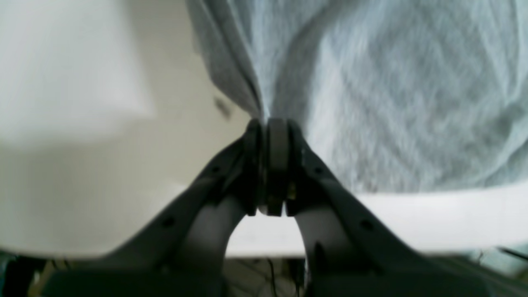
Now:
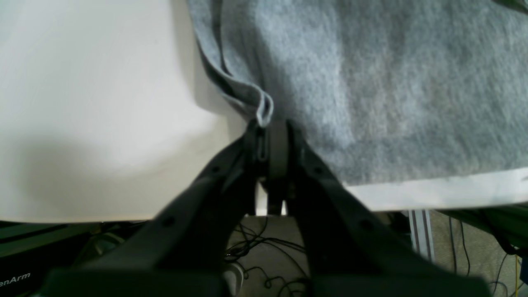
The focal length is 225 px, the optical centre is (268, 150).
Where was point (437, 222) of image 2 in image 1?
hidden
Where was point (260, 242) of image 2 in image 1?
hidden
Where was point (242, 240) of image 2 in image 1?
hidden
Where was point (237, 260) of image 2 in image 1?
hidden
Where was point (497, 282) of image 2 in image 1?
hidden
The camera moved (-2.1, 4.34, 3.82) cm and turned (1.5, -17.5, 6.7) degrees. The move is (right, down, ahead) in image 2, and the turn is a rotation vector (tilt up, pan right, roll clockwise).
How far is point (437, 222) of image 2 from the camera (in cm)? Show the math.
Same point in image 1: hidden, so can't triangulate
Depth by eye ≈ 81.8 cm
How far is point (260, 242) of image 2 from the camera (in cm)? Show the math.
Same point in image 1: hidden, so can't triangulate
Depth by eye ≈ 90.5 cm
